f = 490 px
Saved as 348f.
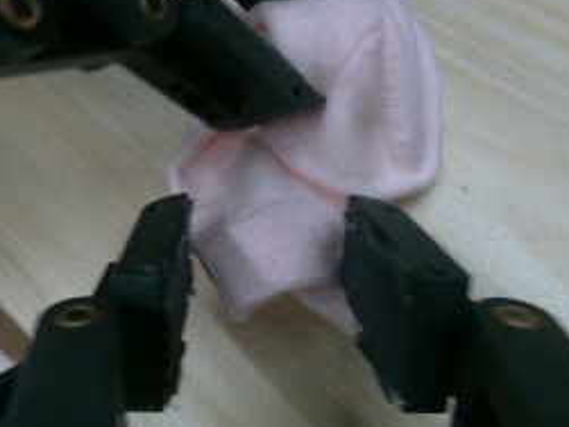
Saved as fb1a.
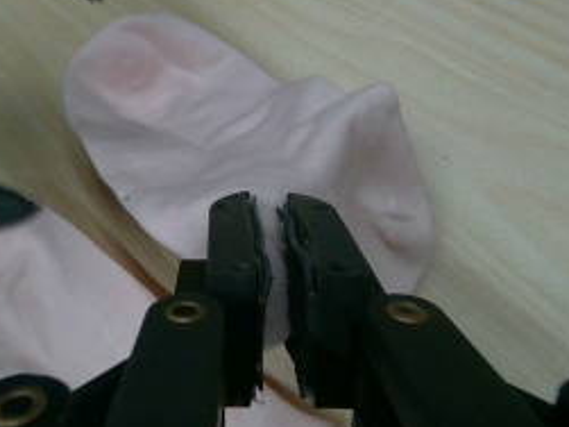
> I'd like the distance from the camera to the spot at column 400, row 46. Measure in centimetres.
19.1 centimetres
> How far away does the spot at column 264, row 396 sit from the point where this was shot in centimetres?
15.6 centimetres
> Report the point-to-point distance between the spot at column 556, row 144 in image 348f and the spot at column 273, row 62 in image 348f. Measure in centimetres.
7.8 centimetres
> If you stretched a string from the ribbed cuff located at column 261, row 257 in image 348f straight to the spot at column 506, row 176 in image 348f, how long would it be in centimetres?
7.5 centimetres
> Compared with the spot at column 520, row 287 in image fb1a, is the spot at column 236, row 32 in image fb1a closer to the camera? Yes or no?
no
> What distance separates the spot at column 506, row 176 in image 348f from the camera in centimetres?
12.8 centimetres
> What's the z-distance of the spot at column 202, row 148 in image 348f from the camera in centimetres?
10.4 centimetres
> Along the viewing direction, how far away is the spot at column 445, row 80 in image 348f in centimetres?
13.8 centimetres
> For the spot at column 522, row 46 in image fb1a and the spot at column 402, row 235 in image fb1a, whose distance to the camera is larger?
the spot at column 522, row 46 in image fb1a
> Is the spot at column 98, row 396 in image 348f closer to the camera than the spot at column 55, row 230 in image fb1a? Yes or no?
yes
